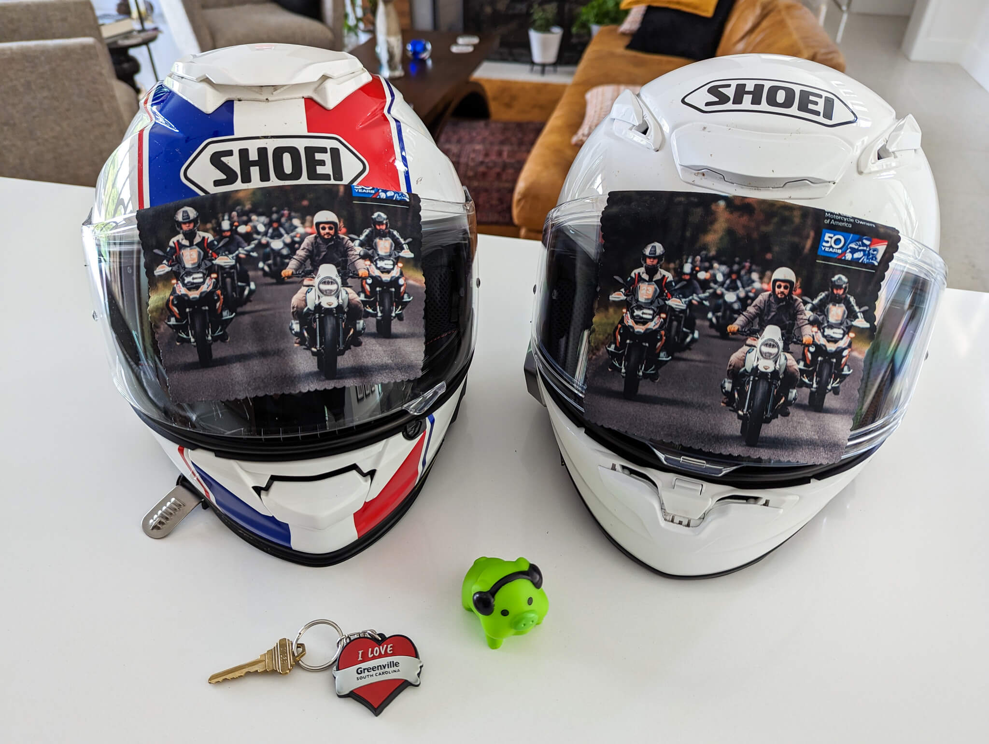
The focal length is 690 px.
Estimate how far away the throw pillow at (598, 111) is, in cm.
232.8
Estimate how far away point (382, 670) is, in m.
0.639
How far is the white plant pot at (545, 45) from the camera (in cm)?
395.1
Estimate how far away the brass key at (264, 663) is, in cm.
64.8
